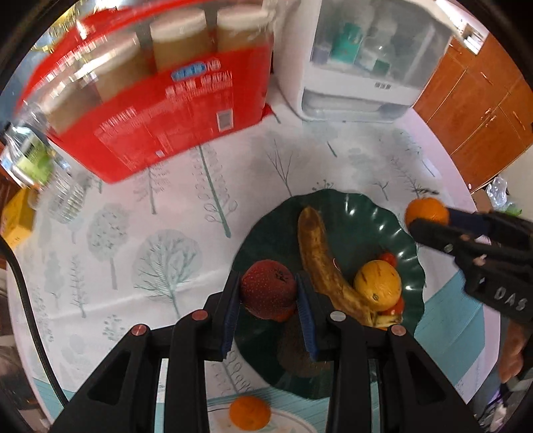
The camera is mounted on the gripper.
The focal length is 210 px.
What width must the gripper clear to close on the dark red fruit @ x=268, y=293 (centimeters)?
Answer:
Something like 3 cm.
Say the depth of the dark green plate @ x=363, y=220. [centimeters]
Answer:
23 cm, roughly.
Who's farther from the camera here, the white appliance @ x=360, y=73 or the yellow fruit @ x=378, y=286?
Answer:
The white appliance lies farther out.
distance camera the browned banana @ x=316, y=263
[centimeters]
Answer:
It's roughly 19 cm from the lens.
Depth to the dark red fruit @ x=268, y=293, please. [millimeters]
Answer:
I'd estimate 100 mm.
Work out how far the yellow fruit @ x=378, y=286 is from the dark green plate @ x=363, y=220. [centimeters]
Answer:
9 cm
